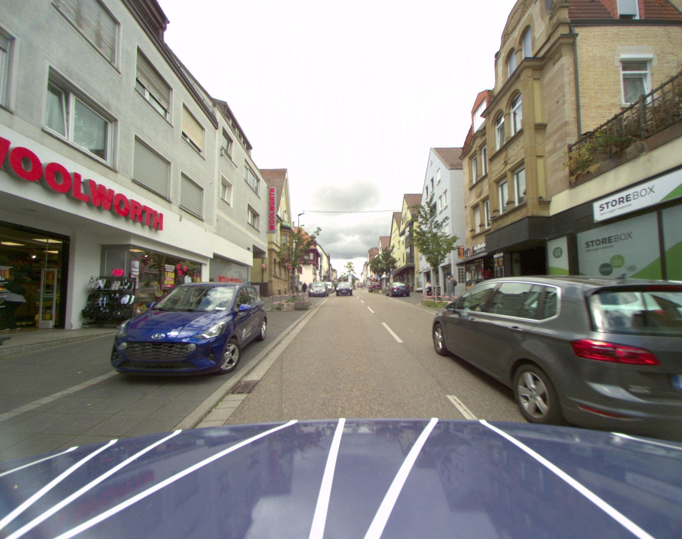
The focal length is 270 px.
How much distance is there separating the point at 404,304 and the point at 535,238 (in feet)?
28.4

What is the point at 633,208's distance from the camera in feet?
27.0

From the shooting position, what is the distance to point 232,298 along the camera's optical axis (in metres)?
5.23

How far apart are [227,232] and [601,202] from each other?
53.1ft

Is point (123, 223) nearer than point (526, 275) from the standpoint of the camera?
Yes

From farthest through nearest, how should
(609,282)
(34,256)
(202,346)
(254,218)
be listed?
(254,218)
(34,256)
(609,282)
(202,346)

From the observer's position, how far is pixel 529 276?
47.8 ft

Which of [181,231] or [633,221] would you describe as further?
[181,231]

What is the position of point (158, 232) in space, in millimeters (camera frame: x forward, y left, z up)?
(9197, 6077, 1214)

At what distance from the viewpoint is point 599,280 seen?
9.50 meters

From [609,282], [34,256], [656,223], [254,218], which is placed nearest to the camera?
[656,223]

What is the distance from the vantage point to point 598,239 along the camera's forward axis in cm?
953

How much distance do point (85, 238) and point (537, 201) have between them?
1644 centimetres

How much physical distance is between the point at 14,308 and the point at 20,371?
3.68 metres

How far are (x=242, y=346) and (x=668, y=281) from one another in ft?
36.4

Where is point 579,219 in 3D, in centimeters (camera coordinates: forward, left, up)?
(1027, -892, 184)

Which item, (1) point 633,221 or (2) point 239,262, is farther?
(2) point 239,262

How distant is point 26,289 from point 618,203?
736 inches

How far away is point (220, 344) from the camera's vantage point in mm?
4192

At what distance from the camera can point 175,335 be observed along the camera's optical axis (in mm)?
4004

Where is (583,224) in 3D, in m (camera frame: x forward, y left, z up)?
(10.13, -8.92, 1.62)

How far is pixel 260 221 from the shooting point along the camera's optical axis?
2122cm

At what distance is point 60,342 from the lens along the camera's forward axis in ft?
20.6
